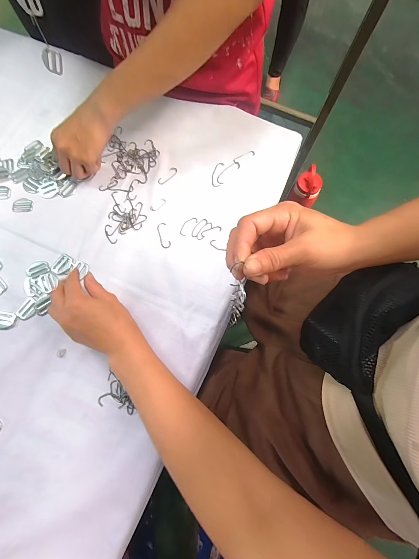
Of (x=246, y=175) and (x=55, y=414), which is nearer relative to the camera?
(x=55, y=414)

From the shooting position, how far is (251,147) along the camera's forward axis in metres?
0.436

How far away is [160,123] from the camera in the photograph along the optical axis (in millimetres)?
441

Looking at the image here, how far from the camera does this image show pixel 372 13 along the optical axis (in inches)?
22.44

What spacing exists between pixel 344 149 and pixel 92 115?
139.9cm

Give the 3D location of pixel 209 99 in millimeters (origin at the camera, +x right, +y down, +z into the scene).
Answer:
(1, -331, 446)

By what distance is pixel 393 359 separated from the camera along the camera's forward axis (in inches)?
10.54

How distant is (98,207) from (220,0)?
1.003ft

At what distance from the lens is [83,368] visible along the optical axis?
13.44 inches

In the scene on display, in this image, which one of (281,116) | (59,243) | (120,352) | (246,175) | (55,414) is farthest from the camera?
(281,116)

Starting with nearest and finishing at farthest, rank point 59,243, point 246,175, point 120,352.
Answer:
point 120,352 → point 59,243 → point 246,175

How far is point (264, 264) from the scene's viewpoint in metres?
0.195

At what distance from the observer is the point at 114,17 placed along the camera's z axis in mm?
375

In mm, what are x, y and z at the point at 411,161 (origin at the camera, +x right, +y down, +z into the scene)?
(1229, -716, 1473)

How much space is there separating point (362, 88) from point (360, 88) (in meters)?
0.014

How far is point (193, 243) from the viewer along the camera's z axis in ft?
1.283

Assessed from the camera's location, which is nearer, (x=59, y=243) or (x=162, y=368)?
(x=162, y=368)

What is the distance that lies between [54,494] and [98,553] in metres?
0.084

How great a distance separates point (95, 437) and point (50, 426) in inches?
2.46

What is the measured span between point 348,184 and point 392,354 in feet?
4.358

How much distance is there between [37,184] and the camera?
416mm

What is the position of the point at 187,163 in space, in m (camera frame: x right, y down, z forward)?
(-0.040, -0.206, 0.430)

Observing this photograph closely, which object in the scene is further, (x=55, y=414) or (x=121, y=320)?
(x=55, y=414)
